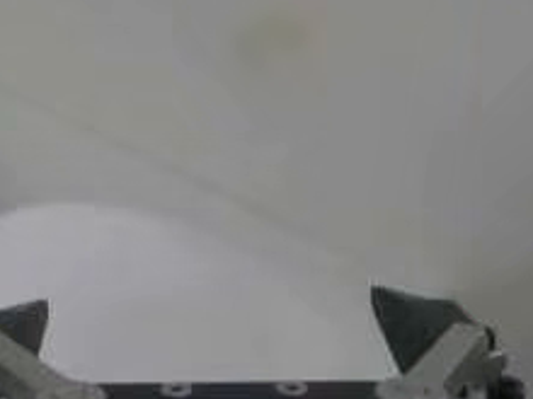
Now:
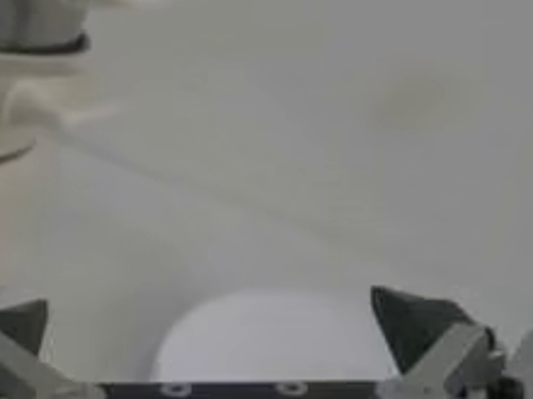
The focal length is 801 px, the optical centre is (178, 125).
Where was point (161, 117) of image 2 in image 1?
[8, 24]
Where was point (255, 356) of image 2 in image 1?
[78, 270]
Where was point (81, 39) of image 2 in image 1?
out of view
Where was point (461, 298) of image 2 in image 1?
[300, 242]
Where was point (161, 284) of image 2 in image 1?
out of view
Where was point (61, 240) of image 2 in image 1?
out of view
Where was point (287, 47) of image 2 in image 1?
out of view
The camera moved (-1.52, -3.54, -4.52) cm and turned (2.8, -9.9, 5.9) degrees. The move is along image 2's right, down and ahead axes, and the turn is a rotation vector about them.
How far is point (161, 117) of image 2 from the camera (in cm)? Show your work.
In image 1: (8, 24)
Lens distortion: small
With the camera's turn undone = (8, 24) rotated by (-2.8, 9.9, -5.9) degrees = (142, 76)
Disparity in y = 76 - 117 = -41 px
Pixels from centre = 76 - 125 = -49 px
Depth = (focal length * move down - pixels from centre * move ahead) / disparity = (801 * (-3.54) - (-49) * (-4.52)) / (-41) = (-2835.54 - 221.48) / (-41) = -3057.02 / (-41) = 74.6 cm
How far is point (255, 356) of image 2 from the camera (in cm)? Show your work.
In image 1: (78, 270)
Lens distortion: small
With the camera's turn undone = (78, 270) rotated by (-2.8, 9.9, -5.9) degrees = (234, 312)
Disparity in y = 312 - 356 = -44 px
Pixels from centre = 312 - 125 = 187 px
Depth = (focal length * move down - pixels from centre * move ahead) / disparity = (801 * (-3.54) - 187 * (-4.52)) / (-44) = (-2835.54 - (-845.24)) / (-44) = -1990.3 / (-44) = 45.2 cm
